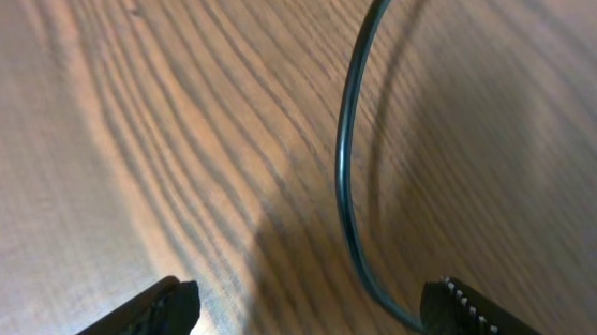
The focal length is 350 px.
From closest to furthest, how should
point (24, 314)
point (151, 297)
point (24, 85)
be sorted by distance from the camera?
point (151, 297)
point (24, 314)
point (24, 85)

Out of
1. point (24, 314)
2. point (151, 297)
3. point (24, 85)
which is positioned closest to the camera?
point (151, 297)

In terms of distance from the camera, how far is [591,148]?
15.8 cm

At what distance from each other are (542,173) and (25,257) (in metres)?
0.219

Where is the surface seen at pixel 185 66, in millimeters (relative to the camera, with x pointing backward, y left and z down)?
(-159, 50, -45)

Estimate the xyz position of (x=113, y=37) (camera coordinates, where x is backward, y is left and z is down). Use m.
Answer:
(-0.161, 0.084, -0.059)

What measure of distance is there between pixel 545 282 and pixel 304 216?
0.345 ft

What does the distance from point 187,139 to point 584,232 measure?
0.585 feet

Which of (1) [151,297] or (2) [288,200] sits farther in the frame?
(2) [288,200]

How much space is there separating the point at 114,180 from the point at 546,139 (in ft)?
0.631

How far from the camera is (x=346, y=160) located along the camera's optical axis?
14.6 cm

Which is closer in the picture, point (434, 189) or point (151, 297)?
point (151, 297)

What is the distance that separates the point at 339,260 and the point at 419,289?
35 millimetres

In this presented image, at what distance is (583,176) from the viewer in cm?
15.4

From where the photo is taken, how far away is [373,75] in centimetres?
16.2

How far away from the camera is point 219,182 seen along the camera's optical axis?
146mm

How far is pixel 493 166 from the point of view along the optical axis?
153 millimetres

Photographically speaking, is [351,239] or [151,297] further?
[351,239]

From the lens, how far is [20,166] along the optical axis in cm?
14.4

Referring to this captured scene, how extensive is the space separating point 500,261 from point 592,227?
48 millimetres

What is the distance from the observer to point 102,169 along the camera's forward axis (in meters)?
0.145

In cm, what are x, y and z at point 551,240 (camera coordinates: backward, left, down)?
(-14.6, -11.0, 3.2)

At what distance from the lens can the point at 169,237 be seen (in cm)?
14.0
